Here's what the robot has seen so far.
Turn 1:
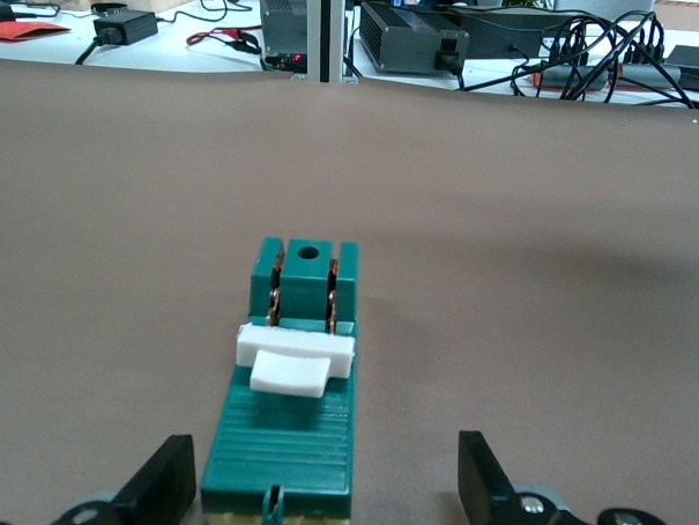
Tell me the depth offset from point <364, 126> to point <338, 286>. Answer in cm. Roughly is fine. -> -26
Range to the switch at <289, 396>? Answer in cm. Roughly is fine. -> 14
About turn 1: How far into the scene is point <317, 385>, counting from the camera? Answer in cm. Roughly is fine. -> 13
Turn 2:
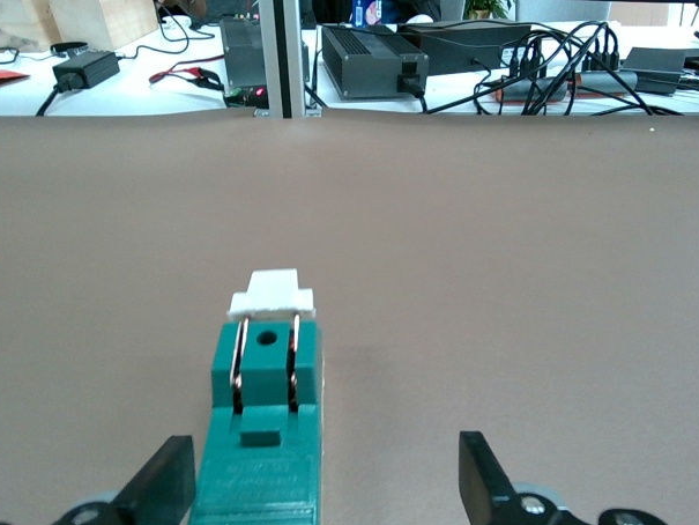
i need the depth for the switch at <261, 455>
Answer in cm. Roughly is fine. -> 16
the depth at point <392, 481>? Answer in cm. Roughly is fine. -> 18
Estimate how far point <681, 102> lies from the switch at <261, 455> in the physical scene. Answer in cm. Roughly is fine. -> 74
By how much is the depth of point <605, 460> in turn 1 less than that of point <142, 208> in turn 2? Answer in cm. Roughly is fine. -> 20
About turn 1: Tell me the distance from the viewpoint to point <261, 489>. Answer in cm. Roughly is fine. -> 12
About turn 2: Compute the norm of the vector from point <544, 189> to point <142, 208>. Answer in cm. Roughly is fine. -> 34
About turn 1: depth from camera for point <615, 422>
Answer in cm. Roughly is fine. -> 18
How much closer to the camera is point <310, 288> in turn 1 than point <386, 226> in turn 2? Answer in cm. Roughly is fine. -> 17
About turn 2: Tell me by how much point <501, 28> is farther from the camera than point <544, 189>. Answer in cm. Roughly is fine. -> 31
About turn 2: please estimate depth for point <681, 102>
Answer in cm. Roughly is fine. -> 62
